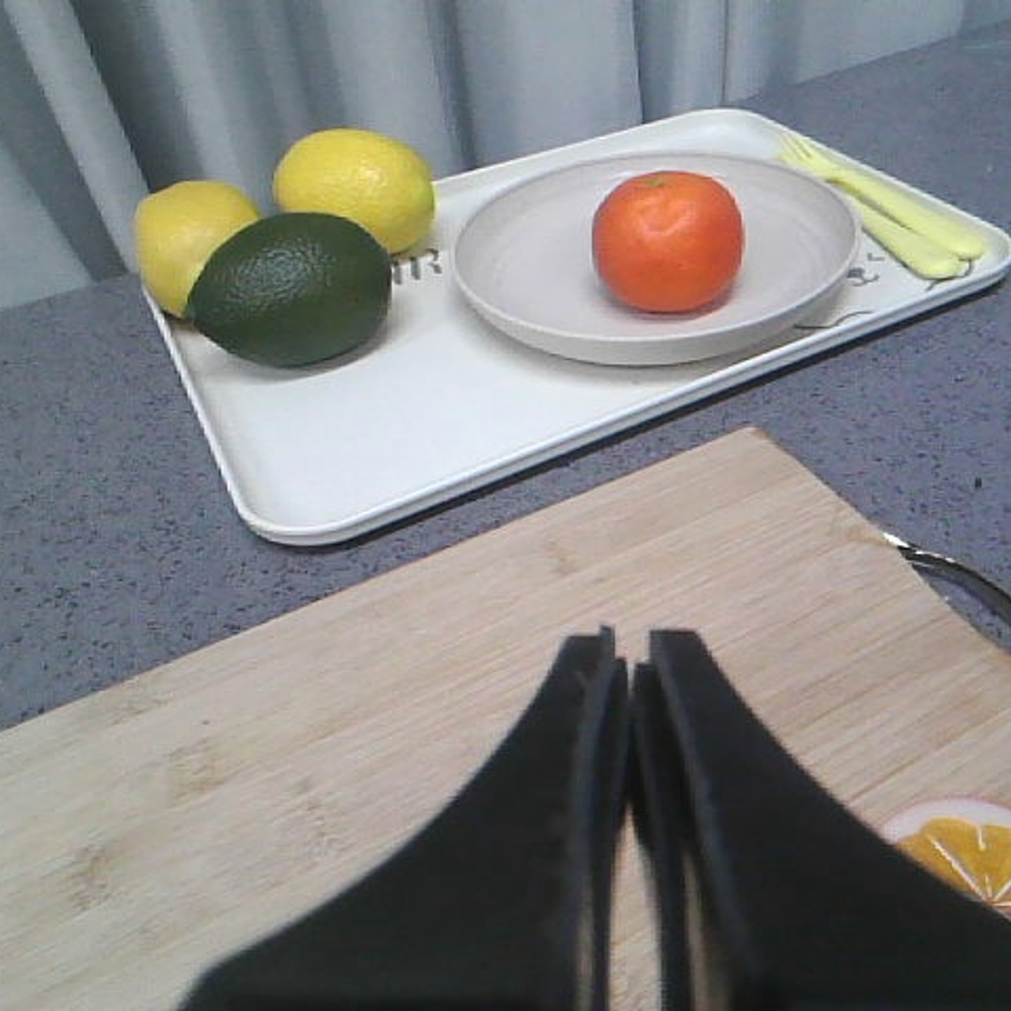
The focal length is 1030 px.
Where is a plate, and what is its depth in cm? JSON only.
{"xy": [523, 251], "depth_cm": 55.0}
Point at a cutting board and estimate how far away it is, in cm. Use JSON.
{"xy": [152, 822], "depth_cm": 27.6}
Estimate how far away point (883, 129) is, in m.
0.67
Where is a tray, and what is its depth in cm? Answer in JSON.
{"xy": [329, 451], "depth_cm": 42.1}
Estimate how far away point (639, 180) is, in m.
0.47
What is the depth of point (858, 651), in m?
0.31
